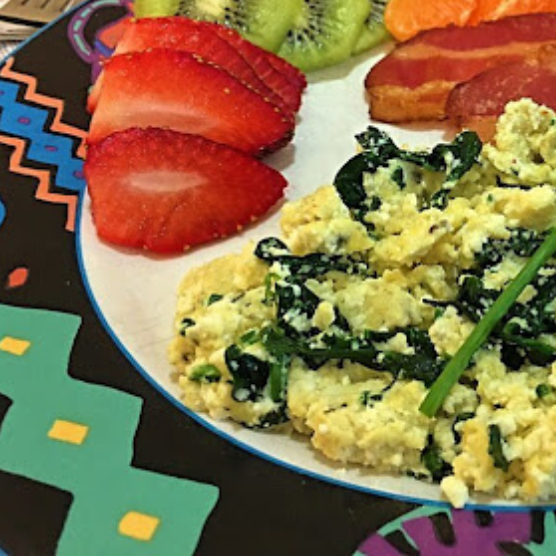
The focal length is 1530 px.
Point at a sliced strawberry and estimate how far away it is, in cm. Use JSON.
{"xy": [186, 102], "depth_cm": 38.2}
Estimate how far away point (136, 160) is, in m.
0.369
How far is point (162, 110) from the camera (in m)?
0.382
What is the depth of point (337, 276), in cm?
33.9
